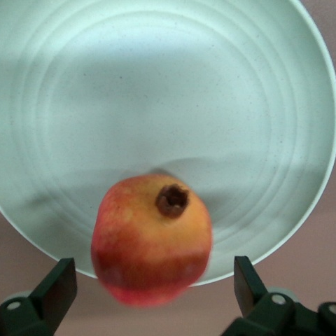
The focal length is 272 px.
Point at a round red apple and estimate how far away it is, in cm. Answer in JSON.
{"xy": [151, 238], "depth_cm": 15.4}
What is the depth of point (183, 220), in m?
0.167
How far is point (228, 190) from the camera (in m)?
0.190
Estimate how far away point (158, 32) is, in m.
0.151
